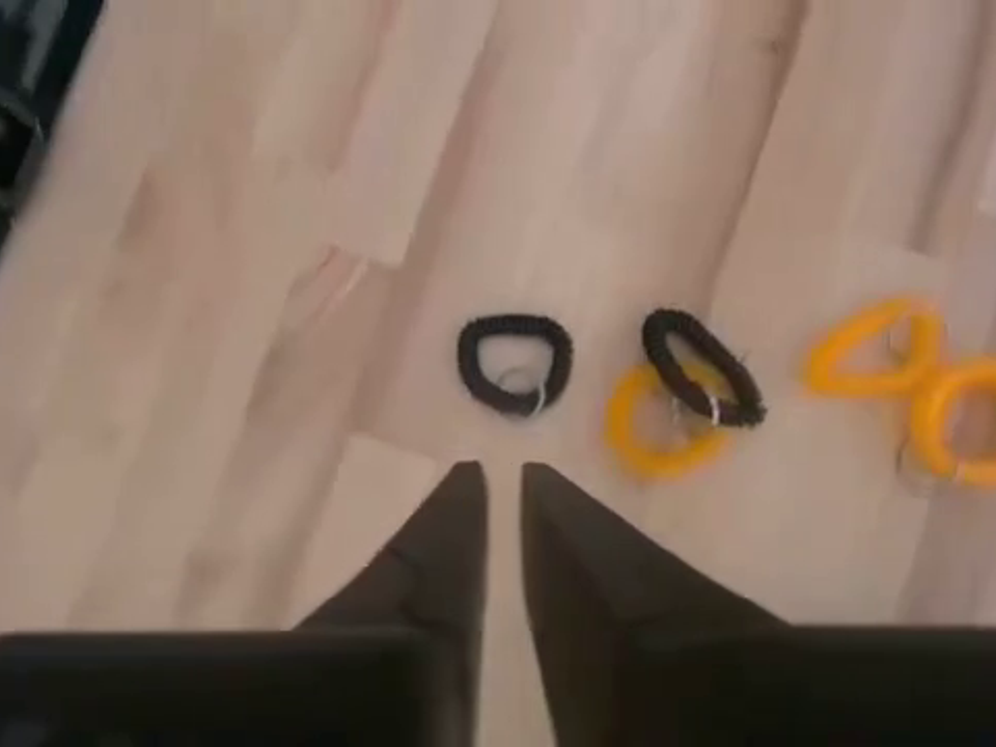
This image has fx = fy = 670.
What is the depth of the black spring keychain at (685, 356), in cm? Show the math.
Real span ≈ 6.2 cm
Opposite edges: (646, 317), (753, 425)
Span in pixels = √((753 − 646)² + (425 − 317)²) = 152 px
Distance from the camera = focal length × real span / span in pixels = 670 × 6.2 / 152 = 27.3 cm
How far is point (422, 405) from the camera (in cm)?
30.8
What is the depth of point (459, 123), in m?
0.320
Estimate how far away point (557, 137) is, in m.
0.315
